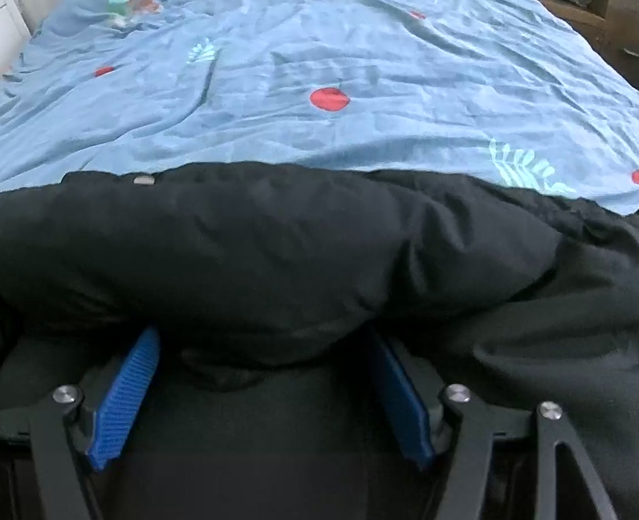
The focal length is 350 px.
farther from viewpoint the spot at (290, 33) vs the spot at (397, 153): the spot at (290, 33)
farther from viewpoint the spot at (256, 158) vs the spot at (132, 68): the spot at (132, 68)
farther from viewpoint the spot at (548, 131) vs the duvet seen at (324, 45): the duvet seen at (324, 45)
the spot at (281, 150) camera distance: 30.1 centimetres
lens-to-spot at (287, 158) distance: 29.4 centimetres
